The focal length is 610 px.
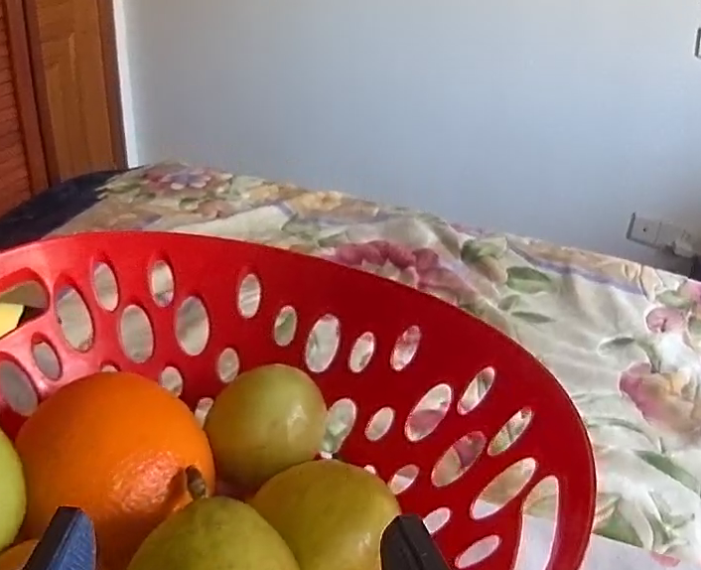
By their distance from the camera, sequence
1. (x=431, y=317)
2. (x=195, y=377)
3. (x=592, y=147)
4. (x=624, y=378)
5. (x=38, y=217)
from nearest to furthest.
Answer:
(x=431, y=317) → (x=195, y=377) → (x=624, y=378) → (x=38, y=217) → (x=592, y=147)

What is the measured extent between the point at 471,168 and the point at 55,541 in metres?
1.873

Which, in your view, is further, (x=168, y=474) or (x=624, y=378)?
(x=624, y=378)

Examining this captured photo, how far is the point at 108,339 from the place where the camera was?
0.263m

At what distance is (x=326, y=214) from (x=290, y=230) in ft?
0.321

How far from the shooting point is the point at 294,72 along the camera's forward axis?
74.15 inches

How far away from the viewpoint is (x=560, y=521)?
150mm

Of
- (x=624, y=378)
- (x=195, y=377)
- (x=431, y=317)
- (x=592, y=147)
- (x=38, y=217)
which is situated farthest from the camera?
(x=592, y=147)

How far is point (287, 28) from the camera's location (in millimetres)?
1818

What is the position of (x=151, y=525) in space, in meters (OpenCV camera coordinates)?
(-0.063, 0.077, 0.178)

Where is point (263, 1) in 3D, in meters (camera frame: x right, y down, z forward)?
(-0.239, -0.909, 1.789)

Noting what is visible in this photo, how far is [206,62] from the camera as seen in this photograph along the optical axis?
1.947m

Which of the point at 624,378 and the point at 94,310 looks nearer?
the point at 94,310

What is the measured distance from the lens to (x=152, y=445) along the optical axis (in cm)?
19.2

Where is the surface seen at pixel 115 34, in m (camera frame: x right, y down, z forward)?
(-0.784, -0.913, 1.923)

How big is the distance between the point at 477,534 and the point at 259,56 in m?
1.918

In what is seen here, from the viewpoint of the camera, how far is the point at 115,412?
0.194 metres

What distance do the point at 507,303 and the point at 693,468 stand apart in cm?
39.2

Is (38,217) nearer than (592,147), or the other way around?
(38,217)

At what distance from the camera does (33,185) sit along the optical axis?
42.74 inches

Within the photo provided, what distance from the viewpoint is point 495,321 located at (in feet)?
3.005

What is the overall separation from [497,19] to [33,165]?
4.247 ft

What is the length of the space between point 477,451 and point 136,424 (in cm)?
12.7
